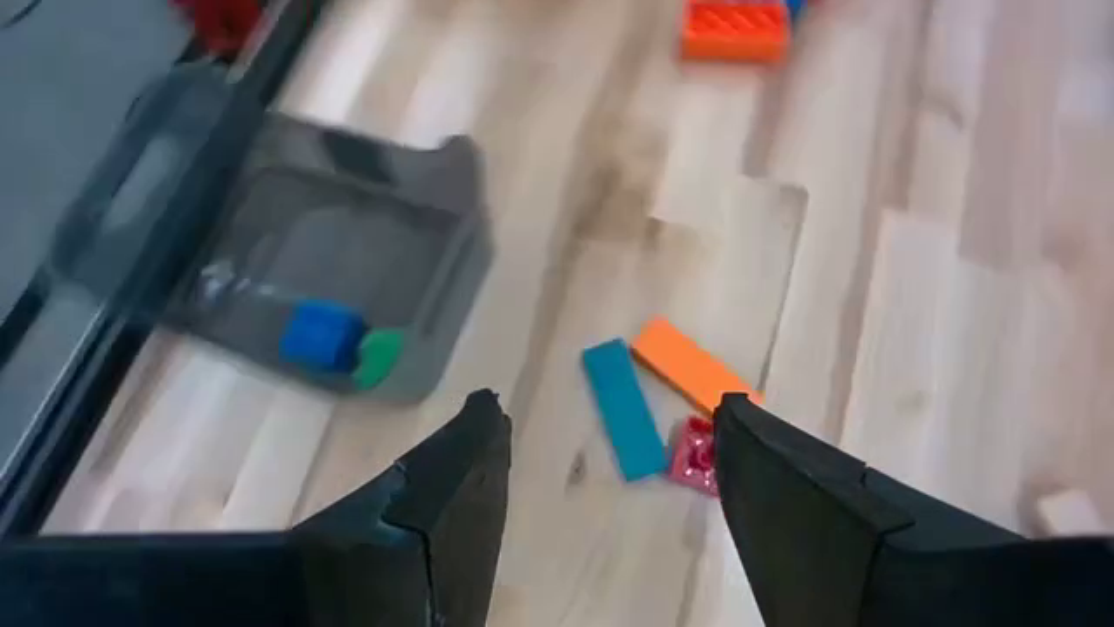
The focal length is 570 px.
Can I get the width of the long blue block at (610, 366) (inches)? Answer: approx. 0.9 inches
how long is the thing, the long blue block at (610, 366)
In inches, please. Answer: approx. 2.8 inches
